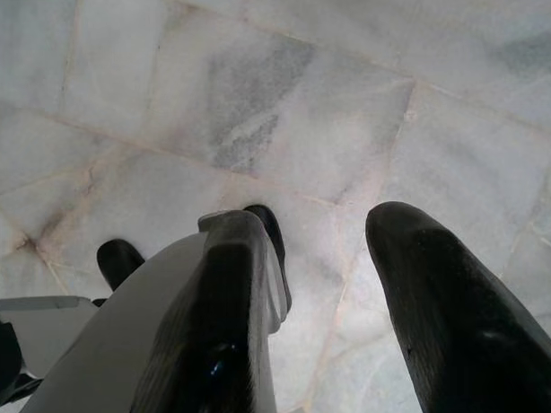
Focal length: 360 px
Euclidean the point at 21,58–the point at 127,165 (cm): 26
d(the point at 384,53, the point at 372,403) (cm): 62
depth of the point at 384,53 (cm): 62
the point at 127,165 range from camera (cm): 63
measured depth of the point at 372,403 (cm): 65
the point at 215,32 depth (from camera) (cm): 62
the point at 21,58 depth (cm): 62
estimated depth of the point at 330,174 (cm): 63
